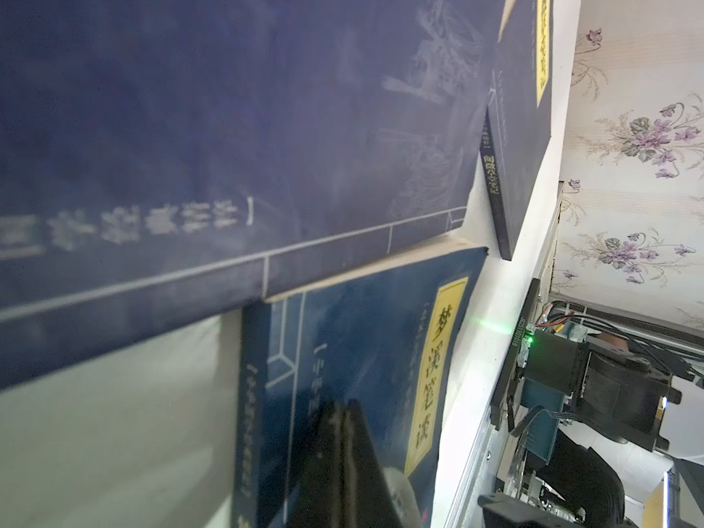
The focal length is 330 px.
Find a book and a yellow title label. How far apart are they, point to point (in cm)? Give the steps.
Book: pixel (357, 336), depth ≈ 9.7 cm
Yellow title label: pixel (449, 297), depth ≈ 14.9 cm
Gap across the image ≈ 4.3 cm
Depth gap = 14.9 − 9.7 = 5.2 cm
Straight-line distance = √(gap across the image² + depth gap²) = √(4.3² + 5.2²) = 6.7 cm
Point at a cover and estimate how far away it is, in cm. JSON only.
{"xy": [177, 125], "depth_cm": 4.5}
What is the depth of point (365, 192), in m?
0.083
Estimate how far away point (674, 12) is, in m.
0.439
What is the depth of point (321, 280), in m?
0.082
